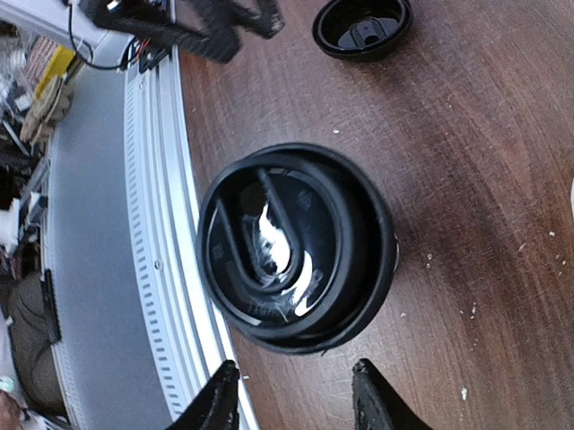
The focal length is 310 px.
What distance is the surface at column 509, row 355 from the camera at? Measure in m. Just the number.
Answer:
0.153
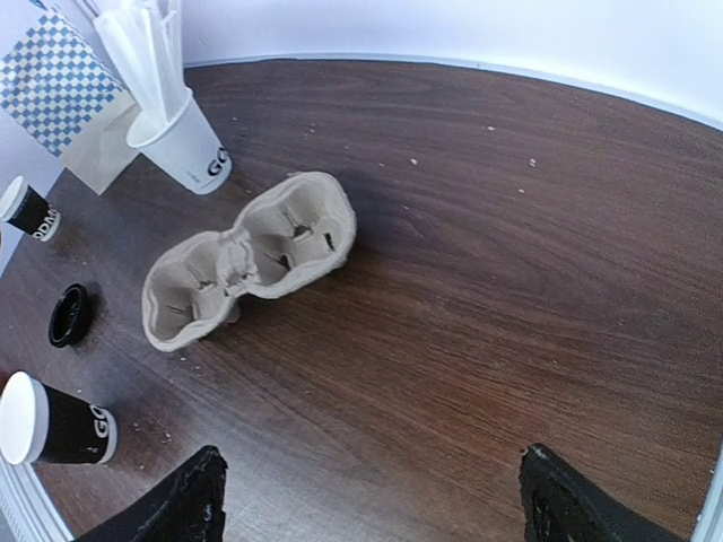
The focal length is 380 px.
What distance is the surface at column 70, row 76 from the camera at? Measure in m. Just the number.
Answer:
0.381
